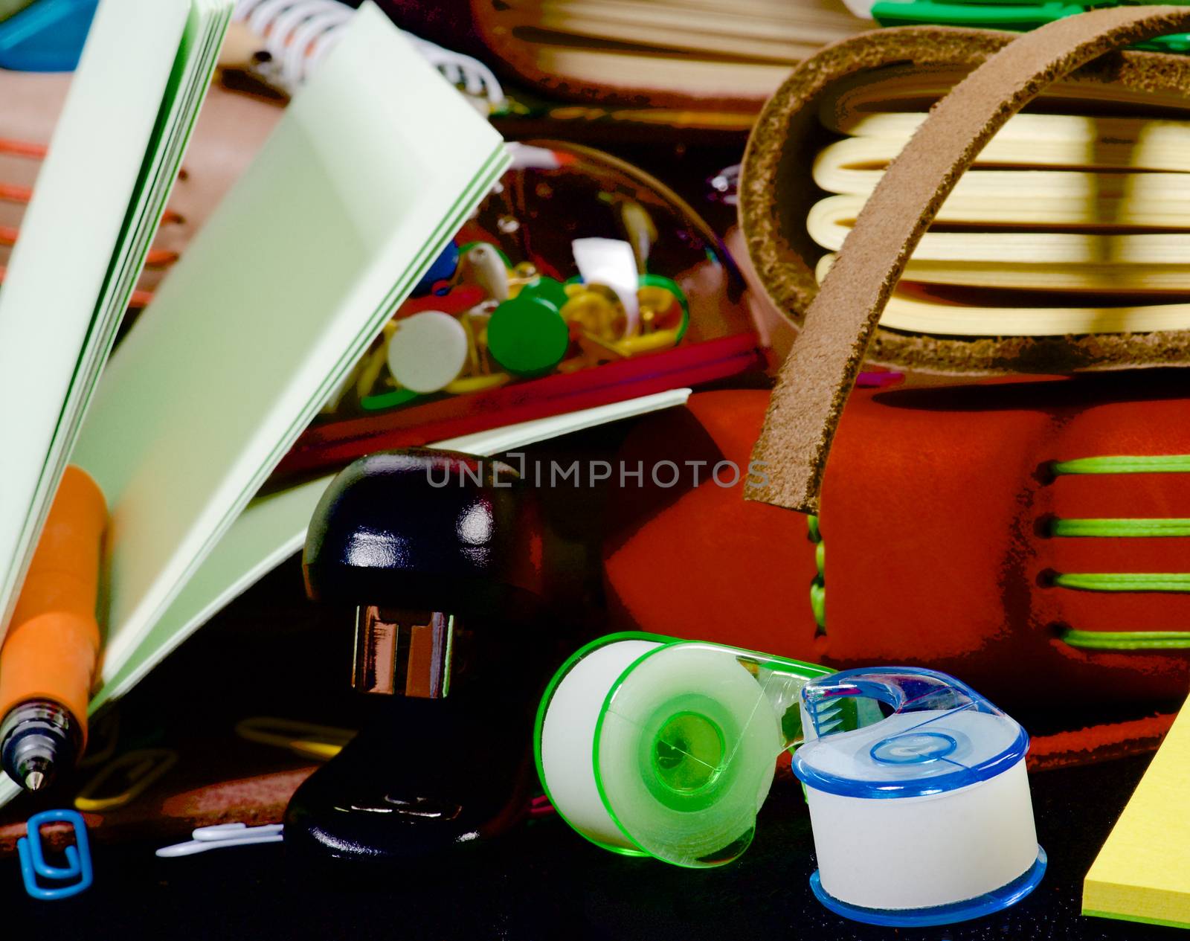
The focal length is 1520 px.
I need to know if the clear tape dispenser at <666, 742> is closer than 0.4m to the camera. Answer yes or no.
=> Yes.
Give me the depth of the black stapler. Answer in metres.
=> About 0.200m.
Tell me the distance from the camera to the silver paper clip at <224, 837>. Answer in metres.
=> About 0.211m.
